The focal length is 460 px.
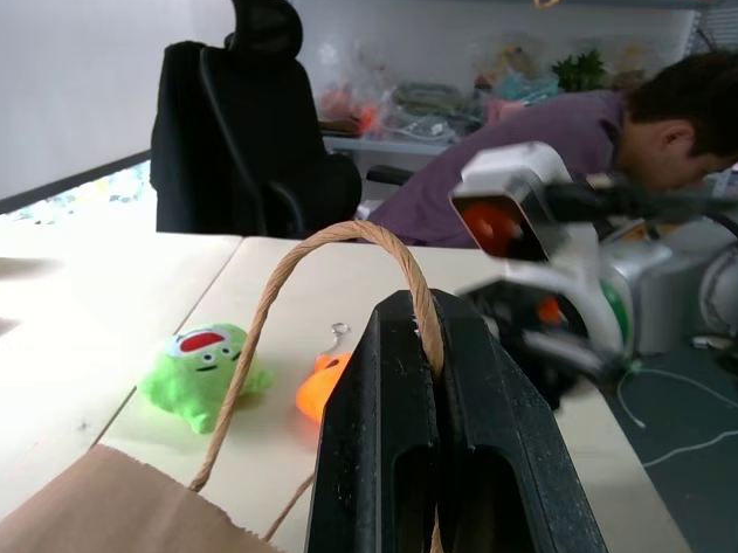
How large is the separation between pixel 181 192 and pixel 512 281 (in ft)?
2.667

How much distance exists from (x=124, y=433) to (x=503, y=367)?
13.68 inches

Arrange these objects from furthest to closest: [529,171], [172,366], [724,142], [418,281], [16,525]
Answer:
[724,142] > [172,366] > [529,171] > [16,525] > [418,281]

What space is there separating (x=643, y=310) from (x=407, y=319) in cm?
19.1

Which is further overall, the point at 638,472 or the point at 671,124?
the point at 671,124

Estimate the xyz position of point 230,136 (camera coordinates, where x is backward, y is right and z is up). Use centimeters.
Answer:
(-87.5, -26.2, 26.8)

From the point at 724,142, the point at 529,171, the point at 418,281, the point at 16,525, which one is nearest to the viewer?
the point at 418,281

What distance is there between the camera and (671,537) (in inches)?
11.23

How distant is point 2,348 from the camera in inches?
16.26

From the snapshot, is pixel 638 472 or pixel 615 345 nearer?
pixel 615 345

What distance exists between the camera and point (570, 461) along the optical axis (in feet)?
0.198

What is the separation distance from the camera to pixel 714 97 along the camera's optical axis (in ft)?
2.623

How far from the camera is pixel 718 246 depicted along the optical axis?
23.2 cm

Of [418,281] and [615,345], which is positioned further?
[615,345]

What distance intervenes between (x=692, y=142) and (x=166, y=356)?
93.9 cm

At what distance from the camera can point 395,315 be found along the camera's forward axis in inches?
3.10

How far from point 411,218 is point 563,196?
68.5cm

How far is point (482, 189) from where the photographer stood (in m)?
0.198

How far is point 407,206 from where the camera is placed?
88.4cm

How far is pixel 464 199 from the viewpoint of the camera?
20.7 cm

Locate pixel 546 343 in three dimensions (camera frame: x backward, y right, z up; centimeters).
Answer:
(-22.1, 8.6, -3.2)

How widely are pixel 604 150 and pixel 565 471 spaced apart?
944 millimetres

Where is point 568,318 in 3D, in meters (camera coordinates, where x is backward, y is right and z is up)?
(-0.226, 0.098, -0.021)
